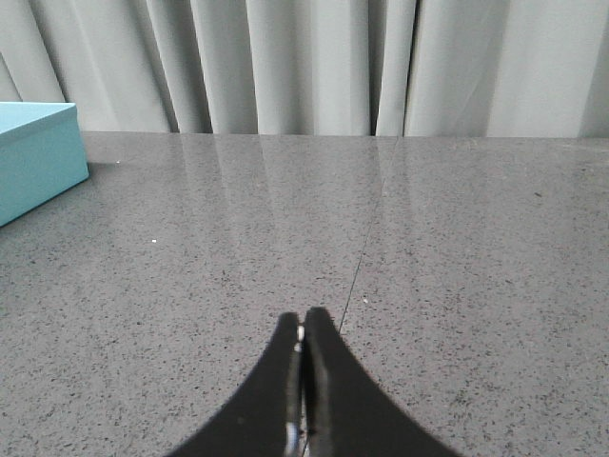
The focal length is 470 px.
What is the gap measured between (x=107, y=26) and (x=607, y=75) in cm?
72.5

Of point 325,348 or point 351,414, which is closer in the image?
point 351,414

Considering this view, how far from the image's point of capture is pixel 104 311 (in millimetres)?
392

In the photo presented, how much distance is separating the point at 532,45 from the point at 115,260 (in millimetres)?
577

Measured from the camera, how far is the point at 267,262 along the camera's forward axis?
438 millimetres

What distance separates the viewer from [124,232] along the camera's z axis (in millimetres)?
514

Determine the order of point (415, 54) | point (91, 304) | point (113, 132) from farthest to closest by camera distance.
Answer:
point (113, 132)
point (415, 54)
point (91, 304)

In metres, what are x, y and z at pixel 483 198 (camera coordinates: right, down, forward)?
(0.199, -0.021, 0.515)

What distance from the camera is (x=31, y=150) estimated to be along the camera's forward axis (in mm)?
560

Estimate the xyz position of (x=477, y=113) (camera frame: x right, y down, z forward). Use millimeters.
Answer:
(258, -152, 692)

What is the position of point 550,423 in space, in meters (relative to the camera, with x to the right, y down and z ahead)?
(0.141, 0.117, 0.268)

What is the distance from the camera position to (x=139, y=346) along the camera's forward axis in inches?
13.88

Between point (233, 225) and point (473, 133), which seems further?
point (473, 133)

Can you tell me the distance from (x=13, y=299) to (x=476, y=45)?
2.046ft

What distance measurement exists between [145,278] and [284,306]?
0.14 m

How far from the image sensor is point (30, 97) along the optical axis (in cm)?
85.1

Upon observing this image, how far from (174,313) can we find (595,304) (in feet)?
1.06

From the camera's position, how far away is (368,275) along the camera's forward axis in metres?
0.41

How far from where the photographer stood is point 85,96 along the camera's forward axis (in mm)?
841

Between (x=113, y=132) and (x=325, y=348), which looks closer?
(x=325, y=348)

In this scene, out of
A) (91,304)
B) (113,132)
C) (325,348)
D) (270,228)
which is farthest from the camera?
(113,132)

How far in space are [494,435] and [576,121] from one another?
1.712ft

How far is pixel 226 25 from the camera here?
734 mm
